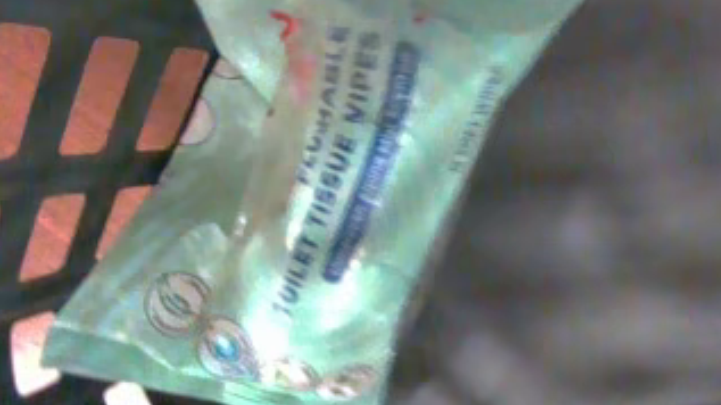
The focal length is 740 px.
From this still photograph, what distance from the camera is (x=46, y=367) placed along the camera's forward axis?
0.533 ft

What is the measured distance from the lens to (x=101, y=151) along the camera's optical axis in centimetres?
16.6

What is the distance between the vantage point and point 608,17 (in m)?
0.180

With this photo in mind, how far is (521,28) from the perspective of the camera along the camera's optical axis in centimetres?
15.0

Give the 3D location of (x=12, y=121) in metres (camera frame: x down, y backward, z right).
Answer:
(-0.014, -0.141, -0.064)

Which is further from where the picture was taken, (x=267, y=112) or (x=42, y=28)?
(x=267, y=112)

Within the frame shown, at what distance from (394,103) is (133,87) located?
0.060 metres

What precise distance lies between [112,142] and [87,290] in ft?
0.111

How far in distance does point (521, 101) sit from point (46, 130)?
0.363ft

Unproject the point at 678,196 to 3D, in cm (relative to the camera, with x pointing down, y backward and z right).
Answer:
(-0.1, -18.1, 7.9)

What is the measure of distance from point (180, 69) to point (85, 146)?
0.029 m

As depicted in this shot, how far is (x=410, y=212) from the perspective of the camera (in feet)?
0.484

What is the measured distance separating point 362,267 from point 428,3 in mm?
53

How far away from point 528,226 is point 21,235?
0.120 metres

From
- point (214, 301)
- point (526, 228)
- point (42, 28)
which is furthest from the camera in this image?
point (526, 228)

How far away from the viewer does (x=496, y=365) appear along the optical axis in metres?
0.199

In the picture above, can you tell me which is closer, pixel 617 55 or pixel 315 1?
pixel 315 1

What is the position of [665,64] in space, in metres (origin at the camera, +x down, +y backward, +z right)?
(-0.033, -0.177, 0.073)

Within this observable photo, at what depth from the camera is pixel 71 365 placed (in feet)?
0.538

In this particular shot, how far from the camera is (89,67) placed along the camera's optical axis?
0.151 meters

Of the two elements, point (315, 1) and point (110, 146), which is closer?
point (315, 1)

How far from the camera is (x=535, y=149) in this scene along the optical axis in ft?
0.623

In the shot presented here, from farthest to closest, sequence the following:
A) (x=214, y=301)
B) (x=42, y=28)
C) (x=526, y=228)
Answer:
(x=526, y=228)
(x=214, y=301)
(x=42, y=28)
